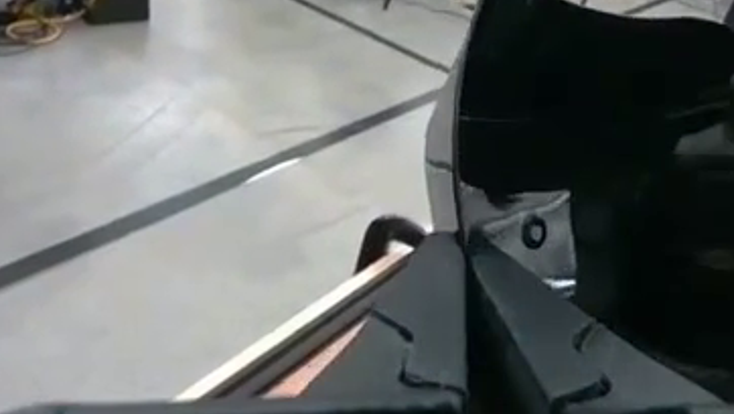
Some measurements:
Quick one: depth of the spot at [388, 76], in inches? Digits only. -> 119.7
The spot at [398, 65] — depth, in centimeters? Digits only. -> 314.6
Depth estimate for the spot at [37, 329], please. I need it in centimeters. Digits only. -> 159.6
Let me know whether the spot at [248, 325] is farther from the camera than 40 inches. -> yes
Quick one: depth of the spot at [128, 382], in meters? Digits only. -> 1.511
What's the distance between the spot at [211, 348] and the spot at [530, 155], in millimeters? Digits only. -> 1573
